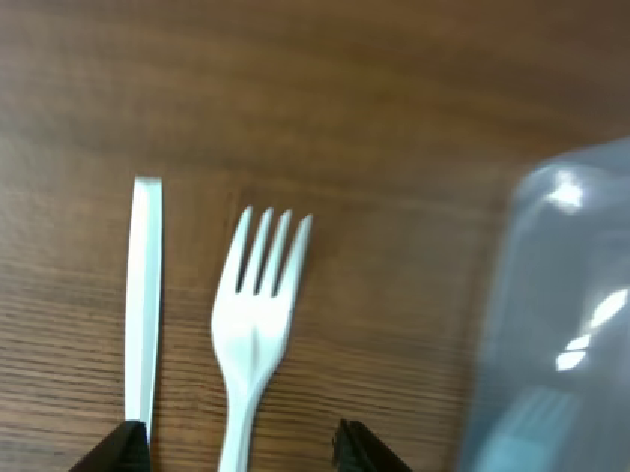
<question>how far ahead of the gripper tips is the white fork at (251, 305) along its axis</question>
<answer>7.6 cm</answer>
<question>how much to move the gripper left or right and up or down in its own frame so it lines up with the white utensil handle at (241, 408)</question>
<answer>Left 0.2 cm, then down 4.8 cm</answer>
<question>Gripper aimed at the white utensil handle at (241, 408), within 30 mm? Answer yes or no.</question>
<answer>No</answer>
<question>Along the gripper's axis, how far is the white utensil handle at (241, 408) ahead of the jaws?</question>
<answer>6.4 cm</answer>
